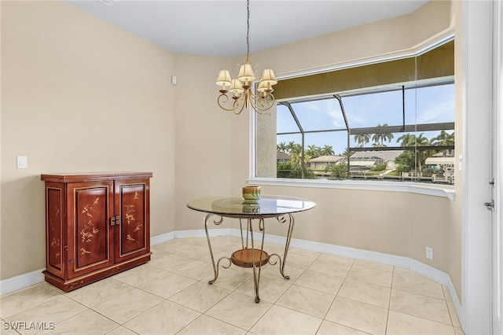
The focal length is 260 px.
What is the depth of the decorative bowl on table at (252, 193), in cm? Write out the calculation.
Edges: (241, 193), (260, 193)
Real size: about 18.2 cm
Size in the image = 260 - 241 = 19 px
Distance from the camera = focal length * real size / size in the image = 260 * 18.2 / 19 = 249.1 cm
